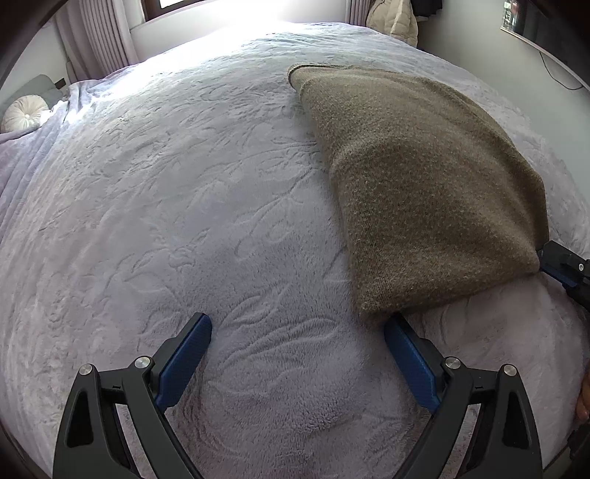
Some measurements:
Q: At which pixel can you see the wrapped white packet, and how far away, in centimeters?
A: I can't find the wrapped white packet in this picture.
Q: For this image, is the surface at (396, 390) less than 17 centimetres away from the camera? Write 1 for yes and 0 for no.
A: 1
